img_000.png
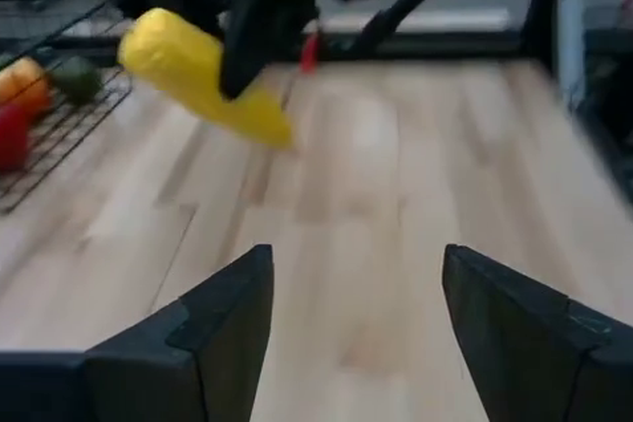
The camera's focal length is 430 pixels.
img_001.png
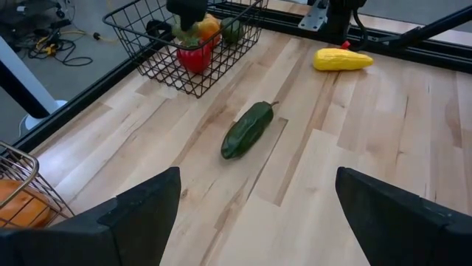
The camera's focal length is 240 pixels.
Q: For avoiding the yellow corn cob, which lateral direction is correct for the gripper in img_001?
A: left
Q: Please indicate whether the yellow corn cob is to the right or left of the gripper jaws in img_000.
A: left
